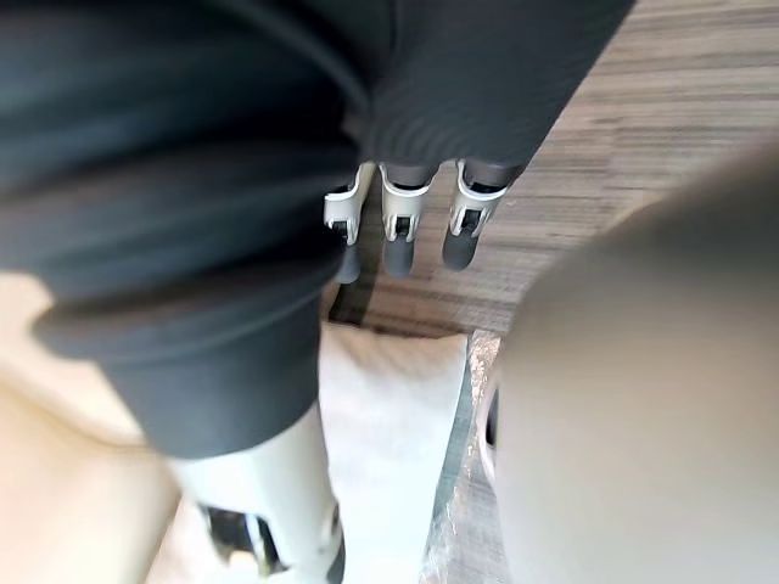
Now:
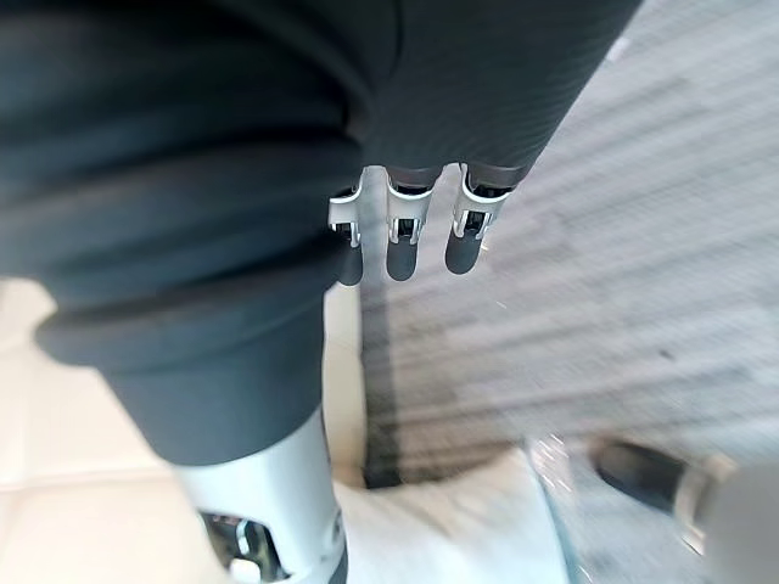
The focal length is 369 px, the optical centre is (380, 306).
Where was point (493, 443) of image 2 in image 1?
[446, 326]
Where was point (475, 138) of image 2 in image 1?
on the gripper
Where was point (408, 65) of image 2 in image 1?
on the gripper
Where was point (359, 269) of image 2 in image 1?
on the gripper
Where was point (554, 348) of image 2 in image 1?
[532, 259]
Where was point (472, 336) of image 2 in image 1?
hidden
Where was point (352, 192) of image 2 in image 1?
on the gripper
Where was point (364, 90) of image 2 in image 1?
on the gripper
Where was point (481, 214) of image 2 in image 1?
on the gripper
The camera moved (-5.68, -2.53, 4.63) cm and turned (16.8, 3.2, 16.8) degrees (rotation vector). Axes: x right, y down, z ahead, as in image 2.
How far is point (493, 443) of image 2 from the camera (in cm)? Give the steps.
In image 1: (446, 326)
Lens distortion: small
Corrected for the turn = (446, 326) rotated by (-16.8, -3.2, -16.8) degrees = (447, 419)
Parallax in x = 447 - 493 = -46 px
Pixels from centre = 447 - 380 = 67 px
Depth = (focal length * move right - pixels from centre * move ahead) / parallax = (369 * (-5.68) - 67 * 4.63) / (-46) = (-2095.92 - 310.21) / (-46) = -2406.13 / (-46) = 52.3 cm
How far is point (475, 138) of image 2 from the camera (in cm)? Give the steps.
In image 1: it moves with the camera, so can't triangulate
Estimated depth: about 7.8 cm
